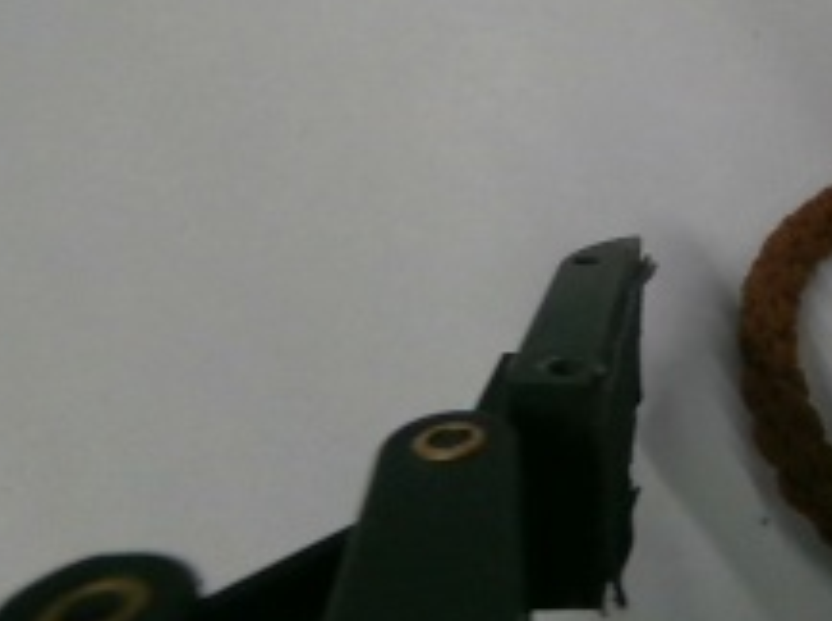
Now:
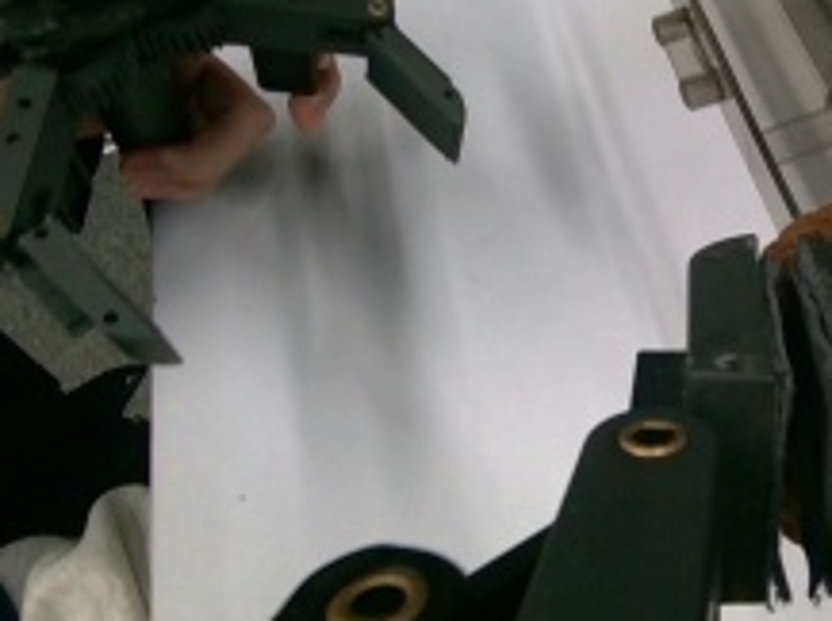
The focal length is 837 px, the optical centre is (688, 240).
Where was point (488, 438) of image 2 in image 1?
out of view
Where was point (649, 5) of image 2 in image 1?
out of view
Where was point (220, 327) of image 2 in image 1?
out of view
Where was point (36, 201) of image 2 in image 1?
moved
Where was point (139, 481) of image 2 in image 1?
out of view
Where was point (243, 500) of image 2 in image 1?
out of view
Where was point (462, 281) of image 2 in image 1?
out of view
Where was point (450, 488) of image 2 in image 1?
out of view
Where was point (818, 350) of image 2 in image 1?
on the gripper
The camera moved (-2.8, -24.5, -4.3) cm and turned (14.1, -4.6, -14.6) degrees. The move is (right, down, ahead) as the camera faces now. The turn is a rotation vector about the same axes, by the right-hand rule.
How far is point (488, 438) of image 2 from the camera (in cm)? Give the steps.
In image 1: out of view, so can't triangulate
Depth by eye: about 28.3 cm
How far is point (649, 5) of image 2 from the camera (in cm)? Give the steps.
In image 1: out of view, so can't triangulate
Depth by eye: about 37.0 cm
